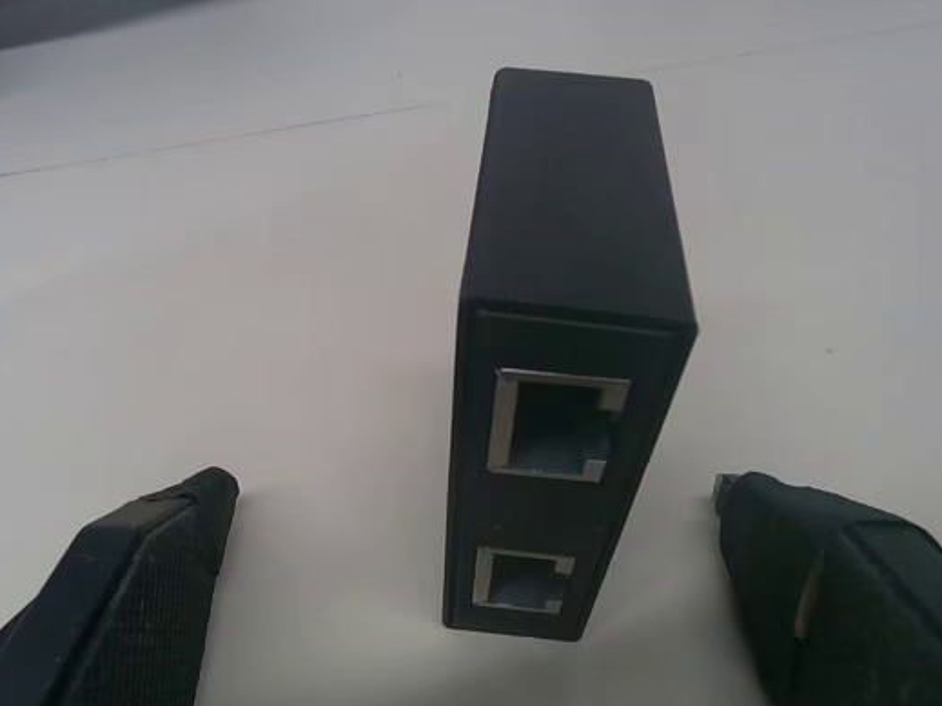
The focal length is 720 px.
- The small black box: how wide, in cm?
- 2.0 cm
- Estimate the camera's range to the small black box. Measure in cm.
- 6.0 cm
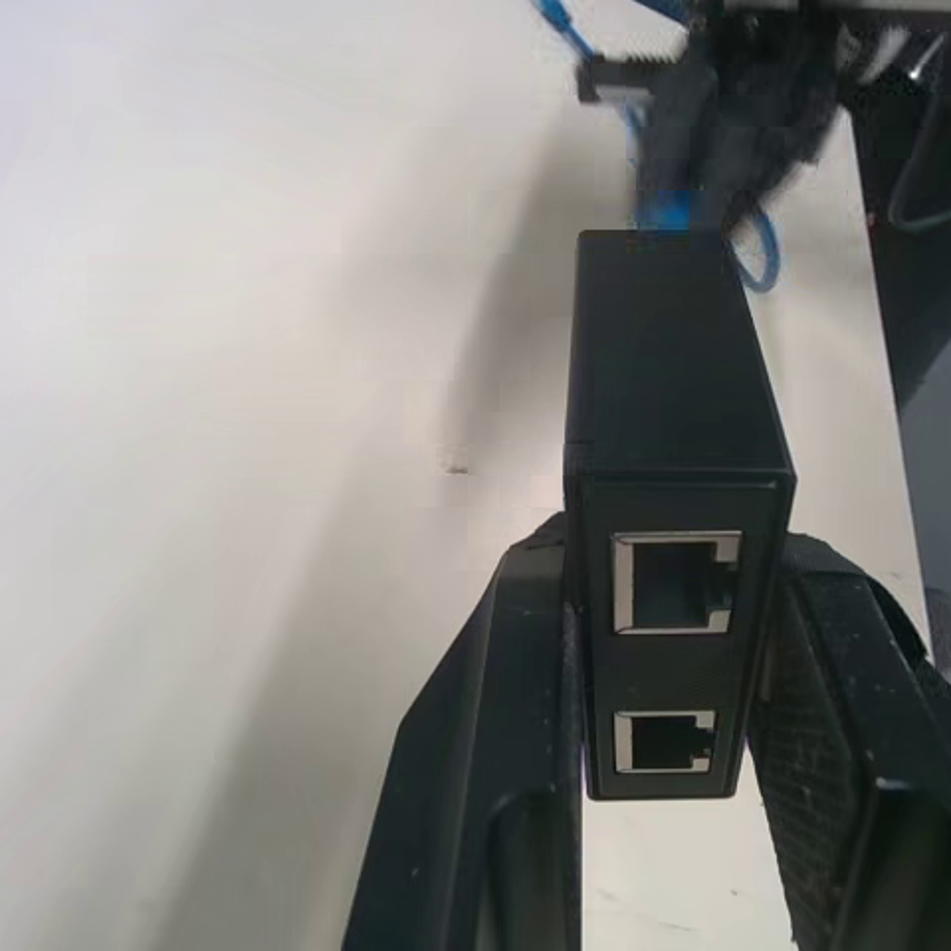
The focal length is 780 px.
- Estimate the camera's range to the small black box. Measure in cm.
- 7.2 cm
